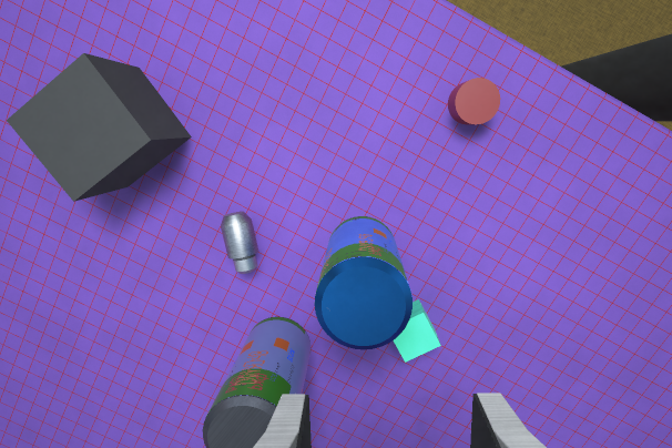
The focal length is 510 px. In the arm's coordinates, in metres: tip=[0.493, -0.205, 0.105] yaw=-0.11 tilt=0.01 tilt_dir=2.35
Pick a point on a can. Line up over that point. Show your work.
Can: at (363, 286)
Spot straight below the gripper: (377, 306)
Error right in the image ≈ -0.007 m
Error up in the image ≈ 0.011 m
Image right, in the arm's axes = (cos(yaw), sin(yaw)) = (cos(-0.11), sin(-0.11)) = (0.994, -0.110)
Image up, in the arm's axes = (-sin(yaw), cos(yaw)) = (0.110, 0.994)
Move = error right · image right + error up · image up = -0.007 · (0.994, -0.110) + 0.011 · (0.110, 0.994) = (-0.006, 0.012) m
Goal = tip + move = (0.493, -0.205) + (-0.006, 0.012) = (0.487, -0.193) m
Length of the move = √((-0.006)² + 0.012²) = 0.013 m
Lined up before the move (within 0.02 m)? 0.013 < 0.02, so yes
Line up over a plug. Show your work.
Plug: at (240, 241)
Spot straight below the gripper: (377, 306)
Error right in the image ≈ -0.098 m
Error up in the image ≈ 0.012 m
Image right, in the arm's axes = (cos(yaw), sin(yaw)) = (cos(-0.11), sin(-0.11)) = (0.994, -0.110)
Image up, in the arm's axes = (-sin(yaw), cos(yaw)) = (0.110, 0.994)
Move = error right · image right + error up · image up = -0.098 · (0.994, -0.110) + 0.012 · (0.110, 0.994) = (-0.096, 0.023) m
Goal = tip + move = (0.493, -0.205) + (-0.096, 0.023) = (0.397, -0.182) m
Length of the move = √((-0.096)² + 0.023²) = 0.099 m
Lined up before the move (within 0.02 m)? 0.099 ≥ 0.02, so no
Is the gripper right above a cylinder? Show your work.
Cylinder: at (474, 101)
Spot straight below the gripper: (377, 306)
Error right in the image ≈ 0.068 m
Error up in the image ≈ 0.106 m
Image right, in the arm's axes = (cos(yaw), sin(yaw)) = (cos(-0.11), sin(-0.11)) = (0.994, -0.110)
Image up, in the arm's axes = (-sin(yaw), cos(yaw)) = (0.110, 0.994)
Move = error right · image right + error up · image up = 0.068 · (0.994, -0.110) + 0.106 · (0.110, 0.994) = (0.079, 0.098) m
Goal = tip + move = (0.493, -0.205) + (0.079, 0.098) = (0.572, -0.107) m
Length of the move = √(0.079² + 0.098²) = 0.126 m
Lined up (within 0.02 m)? 0.126 ≥ 0.02, so no
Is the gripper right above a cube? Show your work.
Cube: at (417, 335)
Spot straight below the gripper: (377, 306)
Error right in the image ≈ 0.033 m
Error up in the image ≈ -0.061 m
Image right, in the arm's axes = (cos(yaw), sin(yaw)) = (cos(-0.11), sin(-0.11)) = (0.994, -0.110)
Image up, in the arm's axes = (-sin(yaw), cos(yaw)) = (0.110, 0.994)
Move = error right · image right + error up · image up = 0.033 · (0.994, -0.110) + (-0.061) · (0.110, 0.994) = (0.026, -0.064) m
Goal = tip + move = (0.493, -0.205) + (0.026, -0.064) = (0.519, -0.269) m
Length of the move = √(0.026² + (-0.064)²) = 0.069 m
Lined up (within 0.02 m)? 0.069 ≥ 0.02, so no
